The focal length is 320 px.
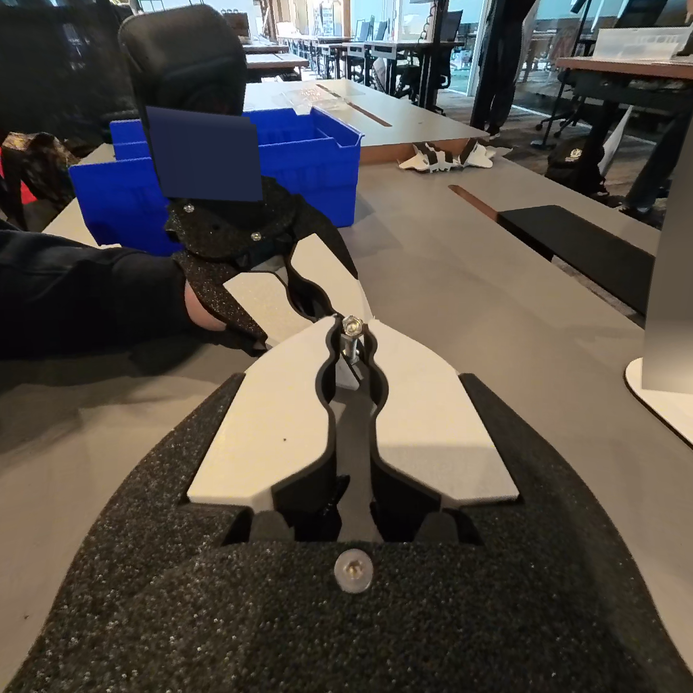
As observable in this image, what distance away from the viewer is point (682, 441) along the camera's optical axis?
193 millimetres

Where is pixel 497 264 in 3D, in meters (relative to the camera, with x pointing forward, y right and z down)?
(0.347, 0.165, -0.089)

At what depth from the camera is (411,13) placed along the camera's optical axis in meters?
4.508

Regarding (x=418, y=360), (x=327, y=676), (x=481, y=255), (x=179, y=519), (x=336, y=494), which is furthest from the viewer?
(x=481, y=255)

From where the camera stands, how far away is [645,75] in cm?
136.0

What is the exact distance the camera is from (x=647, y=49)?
1.382m

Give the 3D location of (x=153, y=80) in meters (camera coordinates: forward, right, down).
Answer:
(0.120, -0.069, -0.096)

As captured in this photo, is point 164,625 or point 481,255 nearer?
point 164,625

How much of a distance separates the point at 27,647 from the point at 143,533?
0.158 metres

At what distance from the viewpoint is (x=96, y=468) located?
0.196 metres

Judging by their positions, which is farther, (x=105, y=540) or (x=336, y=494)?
(x=336, y=494)

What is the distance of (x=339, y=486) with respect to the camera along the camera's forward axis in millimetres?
182

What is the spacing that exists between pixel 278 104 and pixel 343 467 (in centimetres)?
111.9

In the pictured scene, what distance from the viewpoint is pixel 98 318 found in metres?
0.248

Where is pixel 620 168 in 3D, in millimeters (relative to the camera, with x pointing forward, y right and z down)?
(2657, 2307, -1492)

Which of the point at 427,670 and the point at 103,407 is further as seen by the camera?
the point at 103,407

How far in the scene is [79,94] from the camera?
1072mm

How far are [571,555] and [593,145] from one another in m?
2.629

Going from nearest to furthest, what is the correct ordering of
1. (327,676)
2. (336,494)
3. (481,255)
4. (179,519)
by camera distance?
(327,676)
(179,519)
(336,494)
(481,255)

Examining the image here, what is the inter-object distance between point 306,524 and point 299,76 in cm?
312.3

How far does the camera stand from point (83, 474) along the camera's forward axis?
0.194 metres

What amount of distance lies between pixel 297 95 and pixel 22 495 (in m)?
1.284

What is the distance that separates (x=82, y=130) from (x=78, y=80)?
0.449ft
